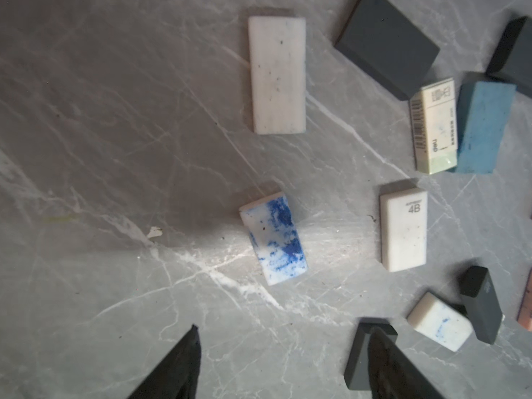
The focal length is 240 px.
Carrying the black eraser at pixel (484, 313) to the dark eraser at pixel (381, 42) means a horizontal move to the left in the frame.
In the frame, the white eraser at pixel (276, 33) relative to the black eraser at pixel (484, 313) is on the left.
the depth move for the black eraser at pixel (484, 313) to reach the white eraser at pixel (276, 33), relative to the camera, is closer
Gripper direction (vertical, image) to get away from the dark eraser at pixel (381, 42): down.
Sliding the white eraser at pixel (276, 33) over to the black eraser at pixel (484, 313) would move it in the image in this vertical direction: down.
